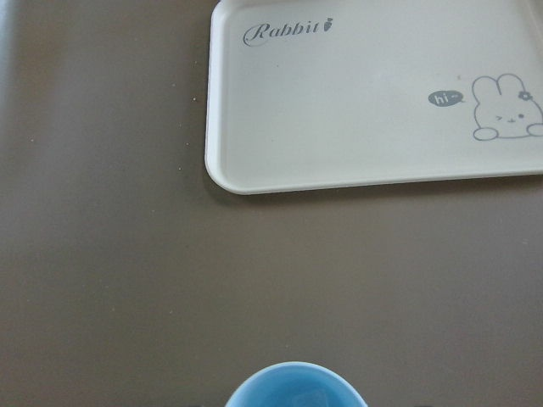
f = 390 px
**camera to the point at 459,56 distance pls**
34.7 centimeters

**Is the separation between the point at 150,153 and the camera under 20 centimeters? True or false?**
false

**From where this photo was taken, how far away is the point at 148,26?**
40.3 centimeters

